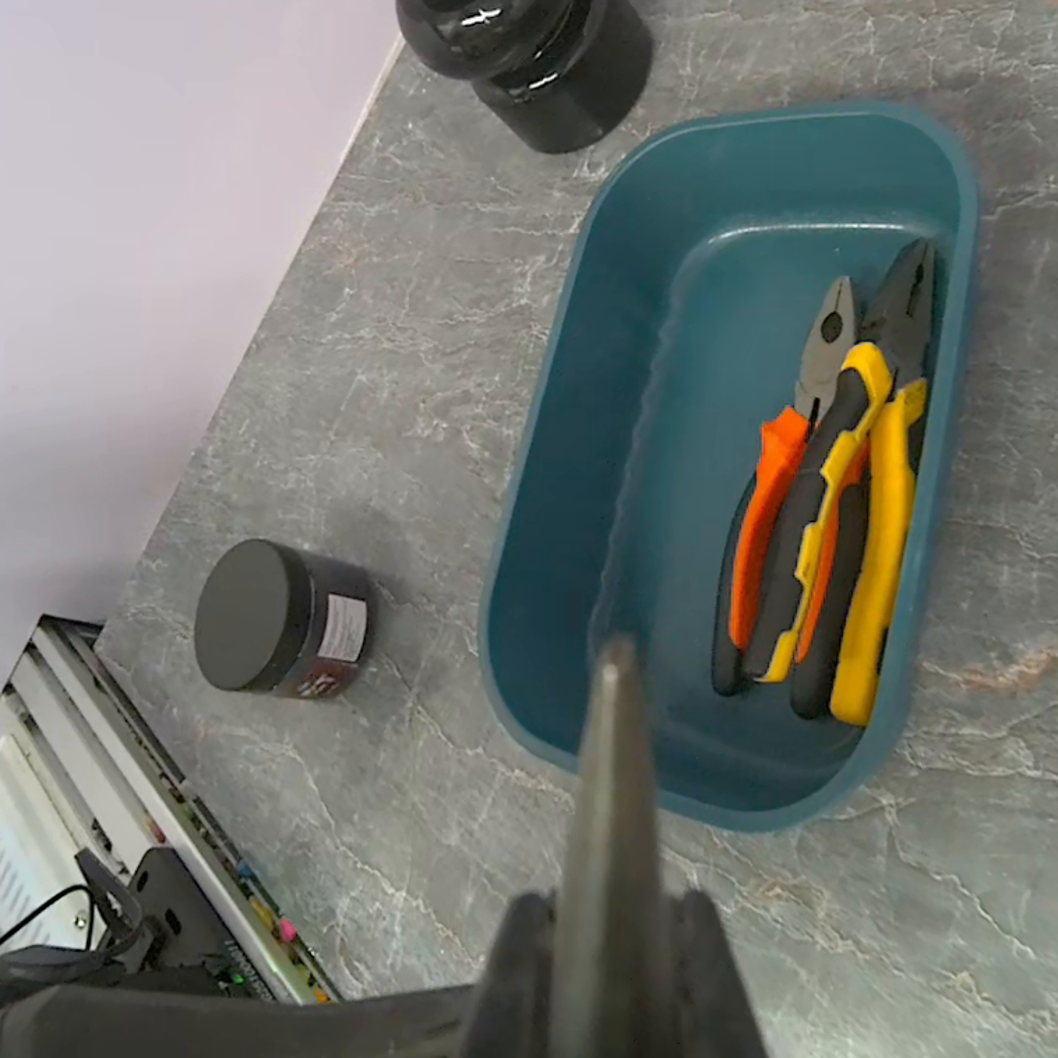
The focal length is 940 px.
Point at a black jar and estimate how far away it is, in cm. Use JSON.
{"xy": [284, 606], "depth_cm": 44.0}
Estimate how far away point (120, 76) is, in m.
0.581
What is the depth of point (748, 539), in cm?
37.0
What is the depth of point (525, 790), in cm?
41.0
